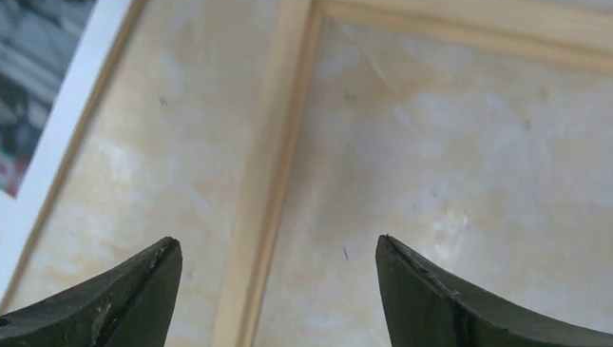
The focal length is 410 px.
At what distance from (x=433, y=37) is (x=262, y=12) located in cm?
8.6

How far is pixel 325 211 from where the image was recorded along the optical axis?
0.729ft

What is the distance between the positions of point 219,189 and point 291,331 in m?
0.092

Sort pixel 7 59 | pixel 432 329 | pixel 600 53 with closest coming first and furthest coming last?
pixel 432 329
pixel 600 53
pixel 7 59

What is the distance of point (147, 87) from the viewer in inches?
8.74

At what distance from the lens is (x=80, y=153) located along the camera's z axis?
0.232m

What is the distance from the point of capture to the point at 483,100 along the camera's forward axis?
206mm

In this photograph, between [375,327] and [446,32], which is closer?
[446,32]

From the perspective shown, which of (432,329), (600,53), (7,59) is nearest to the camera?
(432,329)

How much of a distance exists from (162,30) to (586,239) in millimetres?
243

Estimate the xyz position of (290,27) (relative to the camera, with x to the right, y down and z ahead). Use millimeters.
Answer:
(-8, -74, 210)

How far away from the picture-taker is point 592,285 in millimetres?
213

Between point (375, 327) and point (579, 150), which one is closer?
point (579, 150)

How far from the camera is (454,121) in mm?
208

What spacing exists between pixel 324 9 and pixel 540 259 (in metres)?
0.168

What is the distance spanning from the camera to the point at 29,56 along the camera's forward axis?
8.72 inches

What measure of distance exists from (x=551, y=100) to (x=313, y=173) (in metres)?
0.121

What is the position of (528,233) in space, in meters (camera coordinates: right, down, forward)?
(0.113, 0.031, 0.213)

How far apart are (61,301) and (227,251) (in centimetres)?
15.0

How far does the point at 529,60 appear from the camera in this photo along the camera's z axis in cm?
20.1

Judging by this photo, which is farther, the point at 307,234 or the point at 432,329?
the point at 307,234

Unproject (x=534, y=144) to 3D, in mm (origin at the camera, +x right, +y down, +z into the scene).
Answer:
(112, -14, 206)

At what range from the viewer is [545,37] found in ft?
0.650
